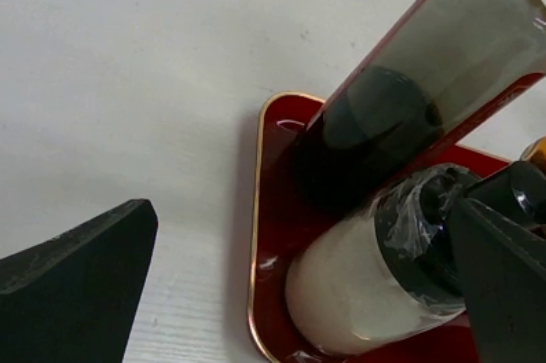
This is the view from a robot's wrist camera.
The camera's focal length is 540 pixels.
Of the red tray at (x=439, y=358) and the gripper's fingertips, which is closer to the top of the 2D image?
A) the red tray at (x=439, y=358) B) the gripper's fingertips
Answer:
B
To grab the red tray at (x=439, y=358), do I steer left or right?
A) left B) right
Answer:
B
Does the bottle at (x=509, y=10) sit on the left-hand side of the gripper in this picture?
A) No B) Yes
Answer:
A
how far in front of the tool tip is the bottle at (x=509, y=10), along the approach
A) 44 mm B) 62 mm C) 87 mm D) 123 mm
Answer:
C
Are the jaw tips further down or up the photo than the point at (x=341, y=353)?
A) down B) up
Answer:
B
